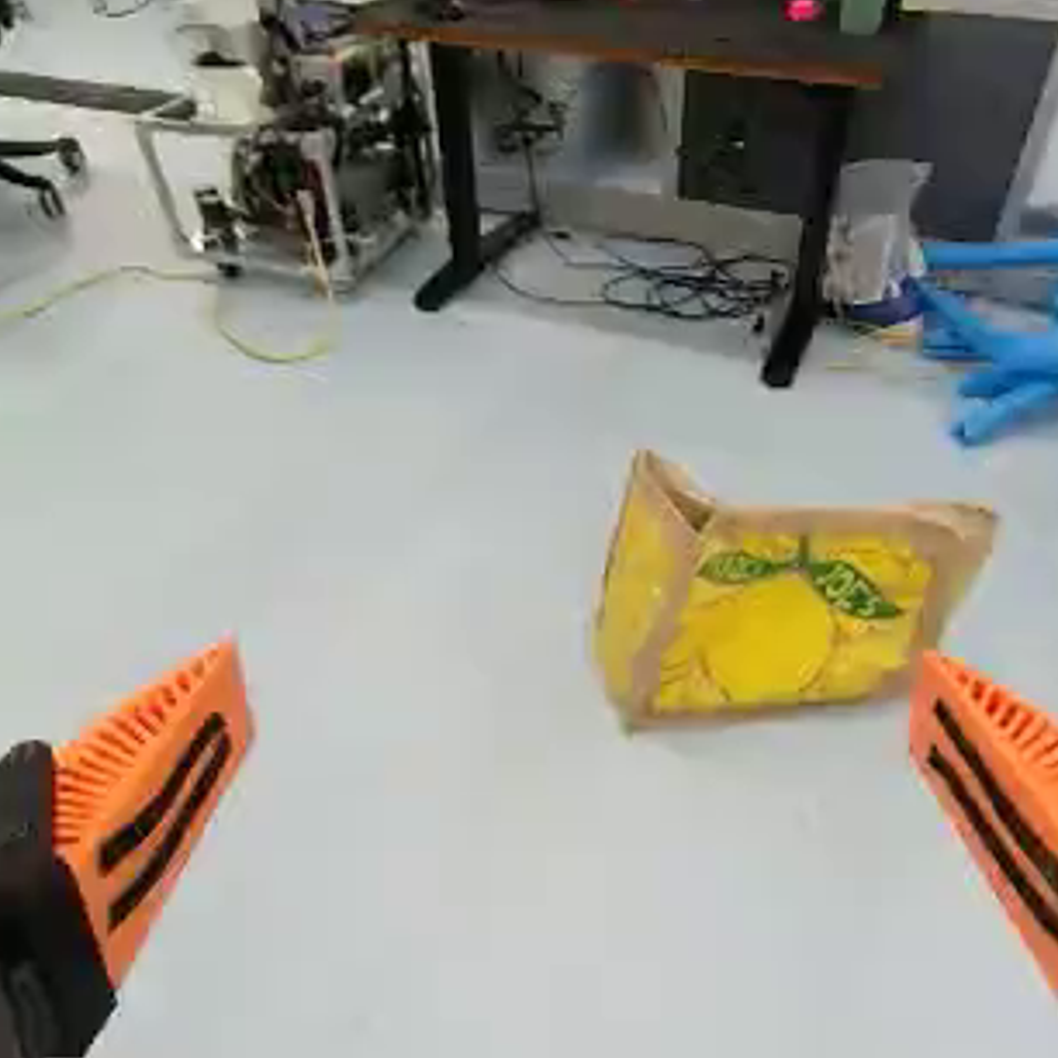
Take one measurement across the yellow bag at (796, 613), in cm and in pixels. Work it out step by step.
Actual size ~ 46.1 cm
Opposite edges: (601, 582), (939, 637)
Size in pixels = sqrt((939 - 601)**2 + (637 - 582)**2) = 342 px
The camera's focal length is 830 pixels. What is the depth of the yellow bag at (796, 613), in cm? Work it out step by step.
Distance from the camera = focal length * actual size / size in pixels = 830 * 46.1 / 342 = 111.9 cm
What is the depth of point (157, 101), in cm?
324.6
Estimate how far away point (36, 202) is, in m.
2.52
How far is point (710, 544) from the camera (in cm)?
104.3
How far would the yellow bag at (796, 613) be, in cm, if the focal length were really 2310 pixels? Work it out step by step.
Distance from the camera = focal length * actual size / size in pixels = 2310 * 46.1 / 342 = 311.4 cm
